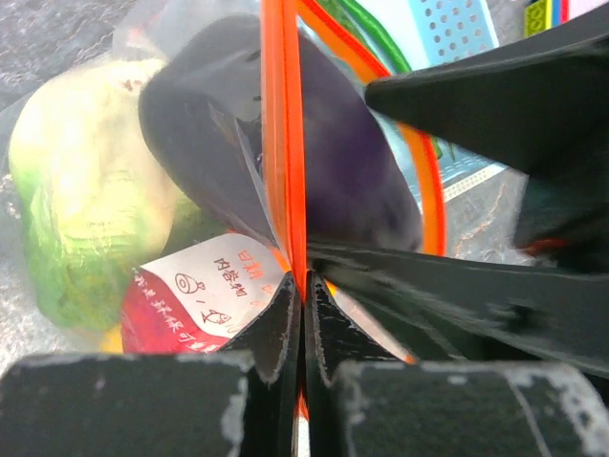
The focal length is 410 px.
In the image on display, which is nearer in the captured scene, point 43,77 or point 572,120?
point 572,120

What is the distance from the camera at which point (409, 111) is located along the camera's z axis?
169 millimetres

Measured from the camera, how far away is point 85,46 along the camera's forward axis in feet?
1.031

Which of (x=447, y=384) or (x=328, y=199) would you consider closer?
(x=447, y=384)

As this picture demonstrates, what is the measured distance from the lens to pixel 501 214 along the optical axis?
1.702 feet

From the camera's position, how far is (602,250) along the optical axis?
0.115 m

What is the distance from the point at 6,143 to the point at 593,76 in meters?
0.340

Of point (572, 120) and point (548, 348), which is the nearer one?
point (548, 348)

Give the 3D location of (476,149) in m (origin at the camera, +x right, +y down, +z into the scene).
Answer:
(0.072, -0.033, 0.172)

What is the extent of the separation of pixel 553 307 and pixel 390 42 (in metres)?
0.400

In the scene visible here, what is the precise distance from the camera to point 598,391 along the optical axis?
8.4 centimetres

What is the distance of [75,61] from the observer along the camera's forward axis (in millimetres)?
311

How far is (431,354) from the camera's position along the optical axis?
0.116 metres

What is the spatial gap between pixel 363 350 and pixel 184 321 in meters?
0.140

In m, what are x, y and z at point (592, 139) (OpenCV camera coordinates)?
(0.099, -0.031, 0.140)

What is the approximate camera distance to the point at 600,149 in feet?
0.436

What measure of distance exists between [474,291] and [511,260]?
47.8 cm
